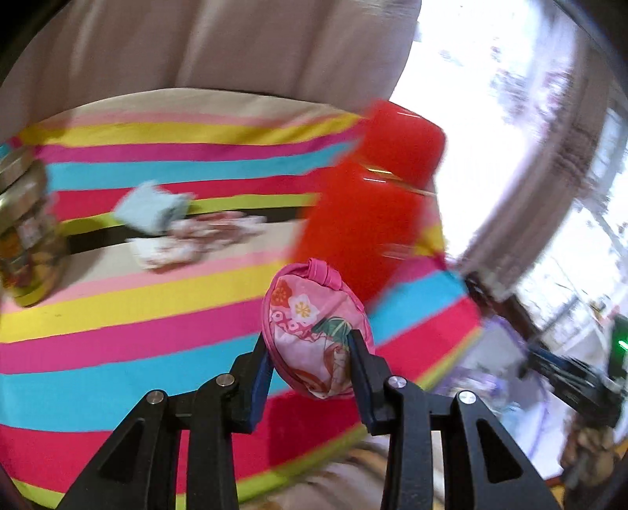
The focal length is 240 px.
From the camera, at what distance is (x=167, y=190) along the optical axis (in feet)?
1.183

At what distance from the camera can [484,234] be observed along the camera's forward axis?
0.999 m

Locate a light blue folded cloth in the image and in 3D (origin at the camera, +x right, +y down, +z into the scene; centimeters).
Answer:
[151, 209], at (-22.4, -8.6, 28.1)

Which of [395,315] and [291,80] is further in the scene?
[291,80]

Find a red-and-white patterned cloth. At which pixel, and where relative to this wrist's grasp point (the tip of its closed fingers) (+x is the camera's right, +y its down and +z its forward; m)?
[196,237], offset (-0.139, -0.075, 0.141)

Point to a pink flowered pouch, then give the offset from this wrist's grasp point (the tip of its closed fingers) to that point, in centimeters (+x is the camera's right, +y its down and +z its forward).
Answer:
[314, 334], offset (0.2, -0.8, -3.0)

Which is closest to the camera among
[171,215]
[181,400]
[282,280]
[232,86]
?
[181,400]

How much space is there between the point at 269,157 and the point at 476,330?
1.810ft

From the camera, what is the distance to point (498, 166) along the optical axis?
846 millimetres

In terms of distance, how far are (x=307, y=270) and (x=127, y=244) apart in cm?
28.4

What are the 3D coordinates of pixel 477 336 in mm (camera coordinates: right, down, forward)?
(283, 112, 327)

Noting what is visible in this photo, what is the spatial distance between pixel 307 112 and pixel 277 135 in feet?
0.341

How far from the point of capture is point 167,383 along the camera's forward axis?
0.567ft

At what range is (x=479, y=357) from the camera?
0.302m

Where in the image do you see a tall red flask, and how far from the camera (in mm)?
(364, 212), 198 mm

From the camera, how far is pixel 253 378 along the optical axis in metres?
0.077

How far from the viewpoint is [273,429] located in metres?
0.177

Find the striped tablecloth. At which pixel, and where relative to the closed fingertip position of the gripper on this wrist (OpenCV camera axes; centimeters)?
(117, 314), offset (-20.5, 1.2, 6.5)

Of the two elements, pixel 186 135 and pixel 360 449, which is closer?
pixel 360 449

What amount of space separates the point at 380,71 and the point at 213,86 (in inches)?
15.63

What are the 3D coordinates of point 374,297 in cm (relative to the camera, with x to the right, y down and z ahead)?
(7.1, 3.0, 26.1)

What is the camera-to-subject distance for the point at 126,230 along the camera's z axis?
0.275 m
